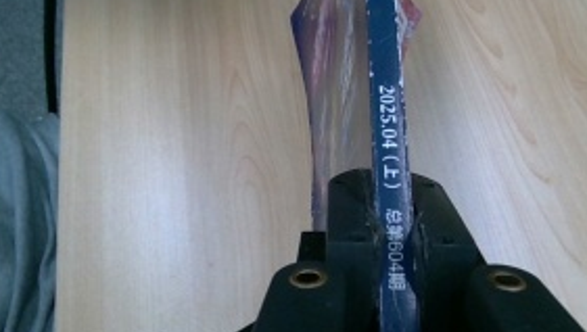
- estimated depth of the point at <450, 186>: 13.0 in.
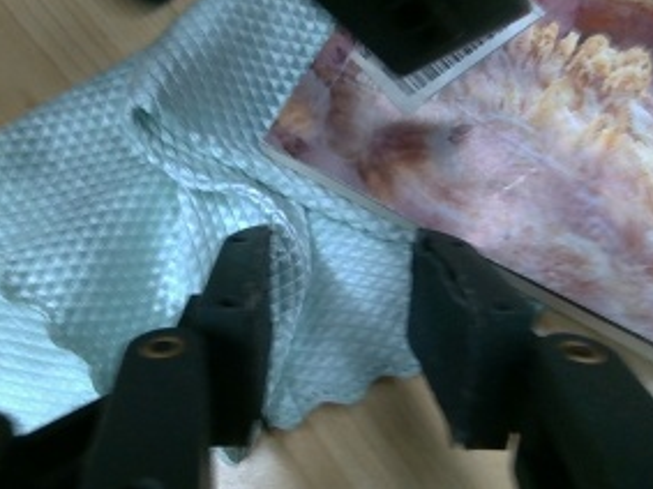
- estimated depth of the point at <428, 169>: 4.8 in.
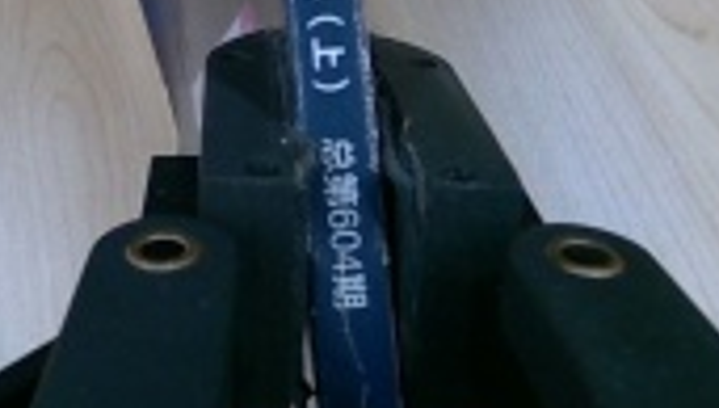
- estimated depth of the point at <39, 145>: 12.0 in.
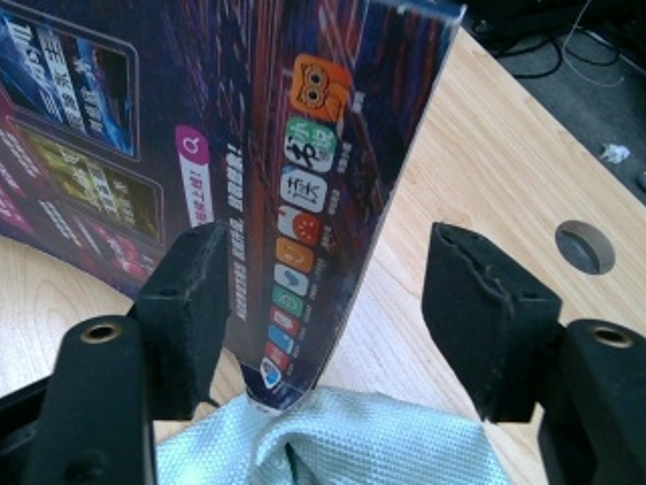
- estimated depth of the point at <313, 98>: 4.2 in.
